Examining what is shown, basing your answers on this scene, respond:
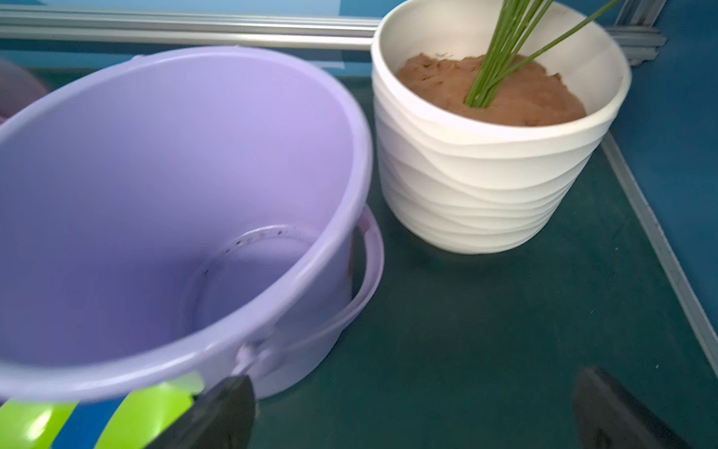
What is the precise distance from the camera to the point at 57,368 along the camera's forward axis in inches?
5.53

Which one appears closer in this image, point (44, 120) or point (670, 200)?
point (44, 120)

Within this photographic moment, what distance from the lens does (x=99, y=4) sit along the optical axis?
1.716 ft

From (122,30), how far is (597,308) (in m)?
0.668

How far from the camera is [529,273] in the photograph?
1.083 ft

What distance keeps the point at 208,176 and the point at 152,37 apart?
30.9cm

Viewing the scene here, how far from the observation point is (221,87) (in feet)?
0.894

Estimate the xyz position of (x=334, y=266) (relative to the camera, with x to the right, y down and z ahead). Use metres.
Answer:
(-0.012, 0.020, 0.178)

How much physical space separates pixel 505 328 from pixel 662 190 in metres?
0.274

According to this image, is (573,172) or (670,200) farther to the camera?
(670,200)

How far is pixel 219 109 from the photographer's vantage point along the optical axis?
28.1cm

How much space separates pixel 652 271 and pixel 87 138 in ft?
1.665

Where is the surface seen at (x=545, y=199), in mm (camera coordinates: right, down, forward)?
(162, -20, 268)

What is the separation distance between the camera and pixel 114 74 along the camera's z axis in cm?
24.4

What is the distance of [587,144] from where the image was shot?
224mm

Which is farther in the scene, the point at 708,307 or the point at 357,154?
the point at 708,307

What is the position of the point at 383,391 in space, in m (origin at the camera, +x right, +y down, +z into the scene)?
(0.023, 0.131, 0.283)

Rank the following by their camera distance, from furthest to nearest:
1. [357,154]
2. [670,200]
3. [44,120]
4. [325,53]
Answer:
[325,53]
[670,200]
[44,120]
[357,154]

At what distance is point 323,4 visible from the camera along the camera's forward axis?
0.467 meters

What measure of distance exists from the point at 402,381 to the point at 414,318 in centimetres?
5.4

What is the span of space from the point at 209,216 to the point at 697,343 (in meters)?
0.471

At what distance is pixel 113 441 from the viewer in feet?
0.892

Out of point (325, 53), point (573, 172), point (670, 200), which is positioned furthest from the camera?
point (325, 53)
